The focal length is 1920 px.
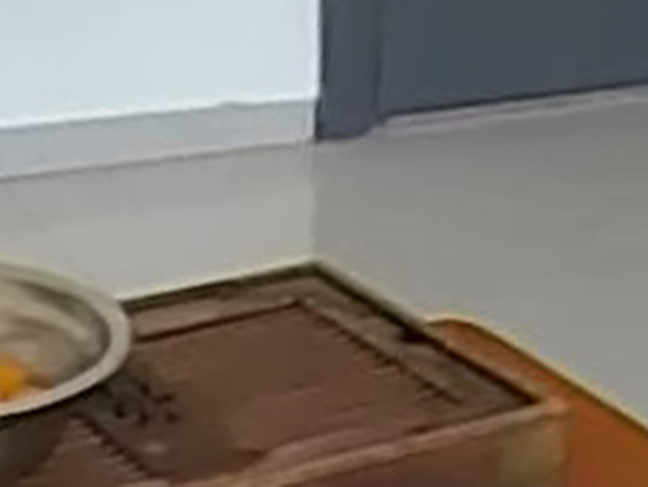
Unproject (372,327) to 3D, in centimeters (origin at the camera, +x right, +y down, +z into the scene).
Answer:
(2.3, 4.0, 92.9)

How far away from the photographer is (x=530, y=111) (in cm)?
271.2

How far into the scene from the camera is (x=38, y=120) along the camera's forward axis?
2567mm

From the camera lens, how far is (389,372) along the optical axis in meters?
0.888

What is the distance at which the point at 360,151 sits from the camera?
8.784 ft

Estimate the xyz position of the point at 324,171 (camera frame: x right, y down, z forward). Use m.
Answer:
(-0.001, -0.099, 2.648)

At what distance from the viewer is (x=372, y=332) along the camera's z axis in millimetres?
924

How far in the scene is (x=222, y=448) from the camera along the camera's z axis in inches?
31.62

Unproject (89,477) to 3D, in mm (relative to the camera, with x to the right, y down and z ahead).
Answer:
(-96, 96, 779)

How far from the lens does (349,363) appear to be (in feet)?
2.966

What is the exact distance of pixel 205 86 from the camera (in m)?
2.581

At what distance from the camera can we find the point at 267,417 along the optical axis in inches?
33.25
